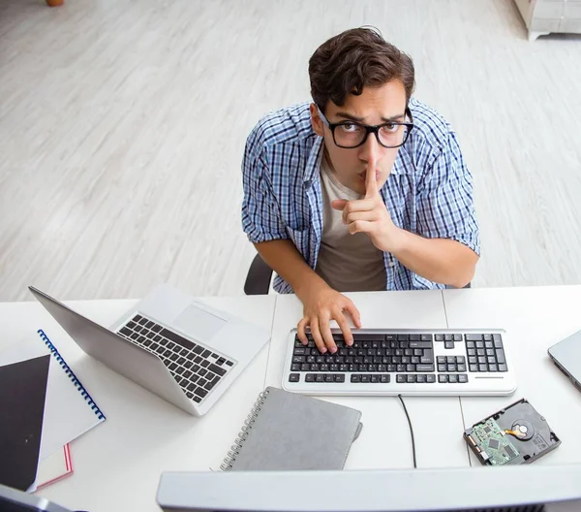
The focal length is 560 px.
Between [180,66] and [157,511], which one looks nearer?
[157,511]

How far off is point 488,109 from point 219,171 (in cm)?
150

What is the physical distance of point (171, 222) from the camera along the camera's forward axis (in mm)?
2678

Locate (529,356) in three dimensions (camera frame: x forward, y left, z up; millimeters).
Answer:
(1105, -467, -196)

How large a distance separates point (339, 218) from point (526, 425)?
0.61 m

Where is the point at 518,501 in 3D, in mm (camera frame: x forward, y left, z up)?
(477, -193, -207)

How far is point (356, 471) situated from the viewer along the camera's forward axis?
50cm

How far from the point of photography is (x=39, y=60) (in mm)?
4020

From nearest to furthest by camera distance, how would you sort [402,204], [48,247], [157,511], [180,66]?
1. [157,511]
2. [402,204]
3. [48,247]
4. [180,66]

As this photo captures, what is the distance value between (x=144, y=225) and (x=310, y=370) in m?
1.76

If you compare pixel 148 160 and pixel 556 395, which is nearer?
pixel 556 395

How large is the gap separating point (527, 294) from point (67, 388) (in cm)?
100

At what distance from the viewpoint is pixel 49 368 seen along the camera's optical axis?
1215 mm

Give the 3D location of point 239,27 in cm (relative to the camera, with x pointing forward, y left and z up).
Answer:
(412, 37, 166)

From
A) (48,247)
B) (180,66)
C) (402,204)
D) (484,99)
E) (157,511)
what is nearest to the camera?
(157,511)

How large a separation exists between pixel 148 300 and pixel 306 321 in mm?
385

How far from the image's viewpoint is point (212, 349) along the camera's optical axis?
1194mm

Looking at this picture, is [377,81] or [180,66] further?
[180,66]

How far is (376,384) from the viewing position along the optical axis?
1.08m

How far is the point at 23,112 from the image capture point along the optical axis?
3.52 meters

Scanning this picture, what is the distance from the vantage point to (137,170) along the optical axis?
2996mm

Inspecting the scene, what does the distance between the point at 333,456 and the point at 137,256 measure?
1.77 meters

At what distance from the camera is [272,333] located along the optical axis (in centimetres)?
122
